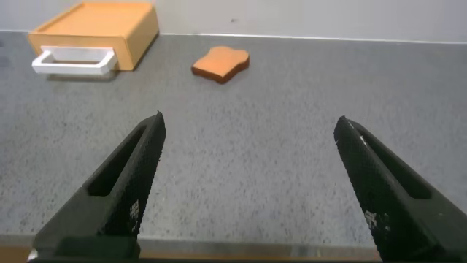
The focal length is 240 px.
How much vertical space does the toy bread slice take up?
0.8 inches.
